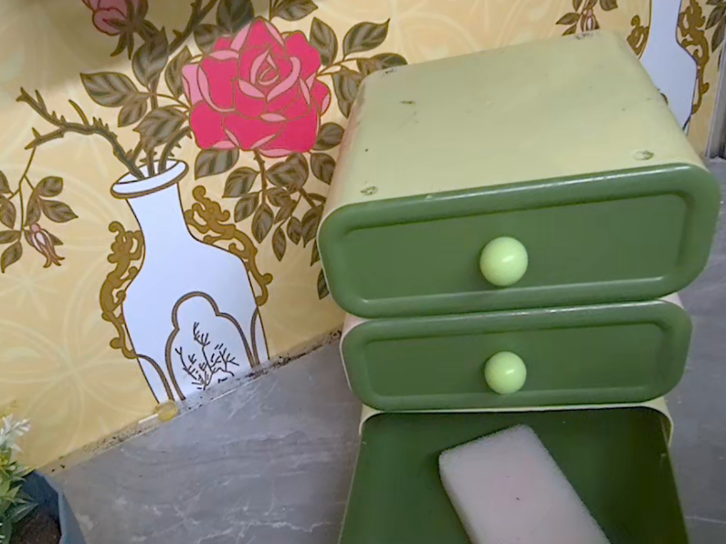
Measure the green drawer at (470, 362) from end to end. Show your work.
Physical span ≈ 19.0 cm
Endpoints: (347, 371), (686, 349)
Apparent span = √((686 - 347)² + (371 - 349)²) = 340 px
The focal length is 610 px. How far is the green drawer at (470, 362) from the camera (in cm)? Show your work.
Depth = focal length · physical span / apparent span = 610 · 19.0 / 340 = 34.1 cm
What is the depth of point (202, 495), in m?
0.50
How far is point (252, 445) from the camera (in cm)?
53.4
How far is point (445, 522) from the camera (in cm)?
38.7
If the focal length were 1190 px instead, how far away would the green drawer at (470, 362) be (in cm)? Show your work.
Depth = focal length · physical span / apparent span = 1190 · 19.0 / 340 = 66.5 cm
